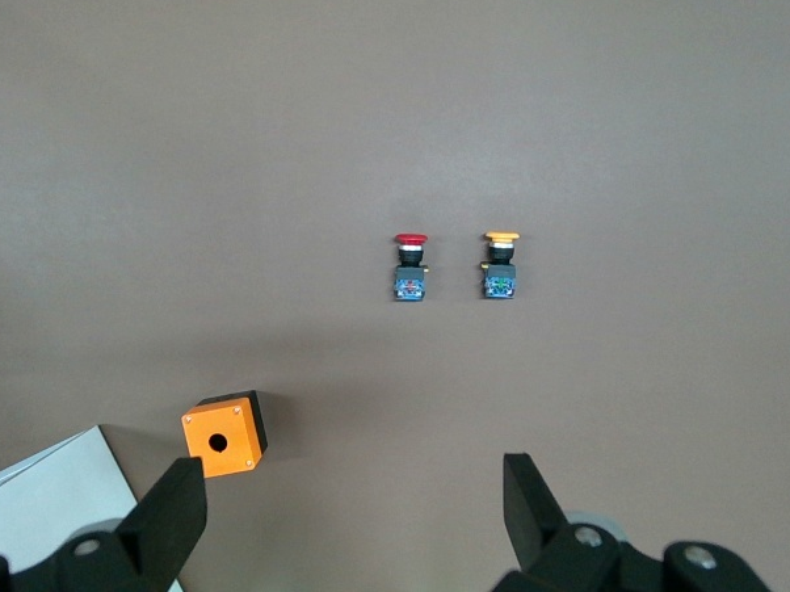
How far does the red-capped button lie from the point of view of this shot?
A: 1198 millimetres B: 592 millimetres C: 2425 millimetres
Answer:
B
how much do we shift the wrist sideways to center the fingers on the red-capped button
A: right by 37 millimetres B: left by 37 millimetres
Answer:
A
